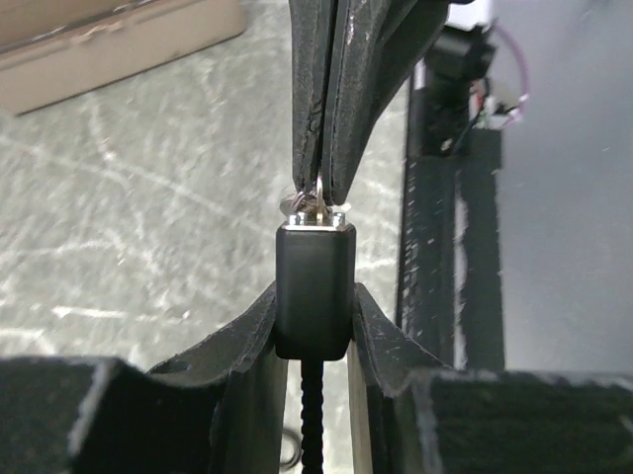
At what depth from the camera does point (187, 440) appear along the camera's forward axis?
0.181ft

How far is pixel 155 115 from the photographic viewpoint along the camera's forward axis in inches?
26.39

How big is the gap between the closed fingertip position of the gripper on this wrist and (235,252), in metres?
0.43

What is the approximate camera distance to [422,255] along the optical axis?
53.1cm

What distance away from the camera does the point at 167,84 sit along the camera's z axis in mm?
694

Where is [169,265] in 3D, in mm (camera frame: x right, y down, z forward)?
(-191, 37, 567)

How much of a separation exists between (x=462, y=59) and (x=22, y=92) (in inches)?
24.80

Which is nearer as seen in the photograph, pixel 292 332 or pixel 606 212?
pixel 292 332

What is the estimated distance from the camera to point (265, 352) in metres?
0.09

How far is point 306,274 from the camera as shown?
0.10m

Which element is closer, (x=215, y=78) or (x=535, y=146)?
(x=535, y=146)

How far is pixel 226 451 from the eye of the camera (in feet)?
0.21

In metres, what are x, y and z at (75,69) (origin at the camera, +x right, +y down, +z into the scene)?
(-0.358, -0.250, 0.652)

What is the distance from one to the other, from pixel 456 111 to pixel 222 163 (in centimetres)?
34.1

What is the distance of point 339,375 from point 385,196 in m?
0.24

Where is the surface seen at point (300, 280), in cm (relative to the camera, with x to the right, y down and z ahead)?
(-0.4, 1.0, 10.0)

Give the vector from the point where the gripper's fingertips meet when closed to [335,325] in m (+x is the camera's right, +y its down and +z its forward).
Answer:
(0.002, 0.002, -0.050)

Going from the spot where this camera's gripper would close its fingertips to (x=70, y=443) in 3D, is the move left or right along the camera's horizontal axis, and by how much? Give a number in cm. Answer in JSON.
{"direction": "left", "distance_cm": 2.1}

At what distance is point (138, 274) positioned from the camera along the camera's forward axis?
56.7cm

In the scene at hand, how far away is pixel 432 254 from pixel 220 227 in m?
0.28

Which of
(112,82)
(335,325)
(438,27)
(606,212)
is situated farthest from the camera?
(112,82)

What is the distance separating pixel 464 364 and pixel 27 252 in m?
0.59

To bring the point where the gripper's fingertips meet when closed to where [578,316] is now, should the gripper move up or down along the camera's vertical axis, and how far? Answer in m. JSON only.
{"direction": "down", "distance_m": 0.075}

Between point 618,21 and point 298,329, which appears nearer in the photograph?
point 298,329

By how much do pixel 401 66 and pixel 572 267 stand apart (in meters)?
0.48

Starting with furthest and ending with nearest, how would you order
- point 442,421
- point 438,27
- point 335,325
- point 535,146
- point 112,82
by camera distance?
point 112,82 > point 535,146 > point 438,27 > point 335,325 > point 442,421

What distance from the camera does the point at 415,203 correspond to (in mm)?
561
